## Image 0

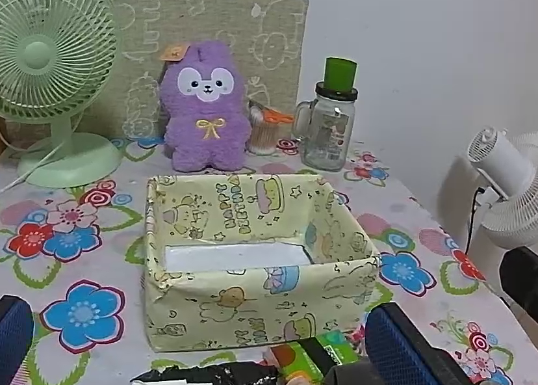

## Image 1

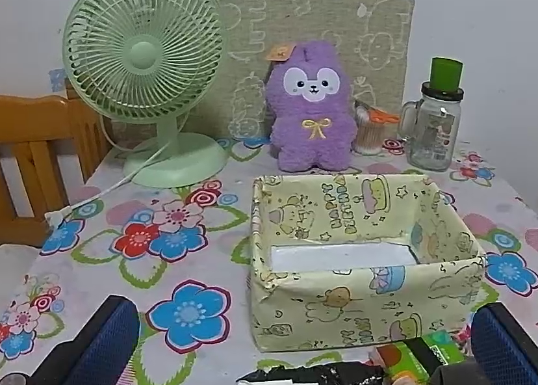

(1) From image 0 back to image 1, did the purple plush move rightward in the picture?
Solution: yes
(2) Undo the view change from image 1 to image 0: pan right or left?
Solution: left
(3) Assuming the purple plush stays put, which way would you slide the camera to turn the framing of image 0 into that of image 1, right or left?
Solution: left
